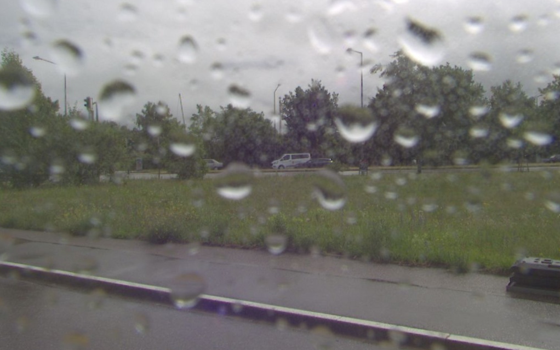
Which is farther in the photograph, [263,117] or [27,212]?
[263,117]

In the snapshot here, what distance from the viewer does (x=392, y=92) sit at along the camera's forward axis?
149 ft

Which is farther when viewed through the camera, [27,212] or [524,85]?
[524,85]

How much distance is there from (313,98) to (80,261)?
198 ft

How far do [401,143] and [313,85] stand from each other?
1636 cm

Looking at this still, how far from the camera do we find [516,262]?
254 inches

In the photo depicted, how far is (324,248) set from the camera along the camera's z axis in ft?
26.1

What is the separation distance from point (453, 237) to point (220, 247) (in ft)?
11.6

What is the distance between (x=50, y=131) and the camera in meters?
25.4

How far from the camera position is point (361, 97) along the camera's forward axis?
4268cm

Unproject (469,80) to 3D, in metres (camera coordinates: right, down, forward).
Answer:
(25.91, -12.37, 73.30)

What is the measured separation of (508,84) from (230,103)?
131 ft

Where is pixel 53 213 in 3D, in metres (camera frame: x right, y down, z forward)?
(-4.89, 0.79, 11.63)

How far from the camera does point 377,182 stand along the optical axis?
2914 centimetres

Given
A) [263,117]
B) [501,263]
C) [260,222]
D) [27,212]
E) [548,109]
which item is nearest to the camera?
[501,263]

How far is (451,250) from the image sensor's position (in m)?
6.85

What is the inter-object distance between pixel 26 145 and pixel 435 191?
17.5 meters

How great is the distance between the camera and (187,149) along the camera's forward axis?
3171 cm

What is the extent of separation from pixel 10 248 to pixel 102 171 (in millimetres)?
17239

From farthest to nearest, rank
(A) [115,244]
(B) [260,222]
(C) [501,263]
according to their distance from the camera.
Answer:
1. (B) [260,222]
2. (A) [115,244]
3. (C) [501,263]

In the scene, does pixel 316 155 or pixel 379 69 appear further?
pixel 316 155

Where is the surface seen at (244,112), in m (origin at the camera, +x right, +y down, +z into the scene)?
(-4.55, -7.56, 67.62)

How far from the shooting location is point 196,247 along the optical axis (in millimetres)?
8592
